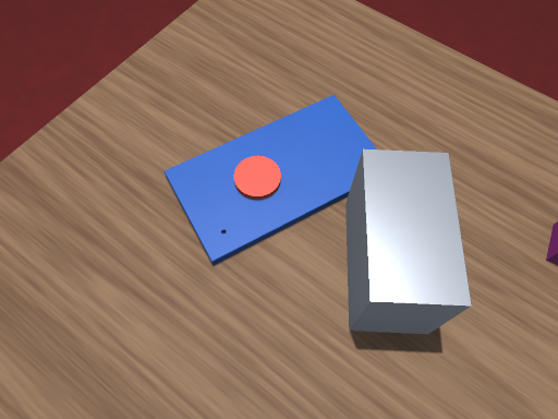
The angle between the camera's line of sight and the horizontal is 63 deg.
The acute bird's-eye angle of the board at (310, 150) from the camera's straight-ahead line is 59 deg.
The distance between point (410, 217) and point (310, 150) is 145 millimeters.
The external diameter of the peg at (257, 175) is 42 millimeters.
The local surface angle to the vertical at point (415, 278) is 90 deg.
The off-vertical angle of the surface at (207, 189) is 90 deg.
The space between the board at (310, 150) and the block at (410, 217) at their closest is 5 millimeters.
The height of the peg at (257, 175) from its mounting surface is 7 millimeters.
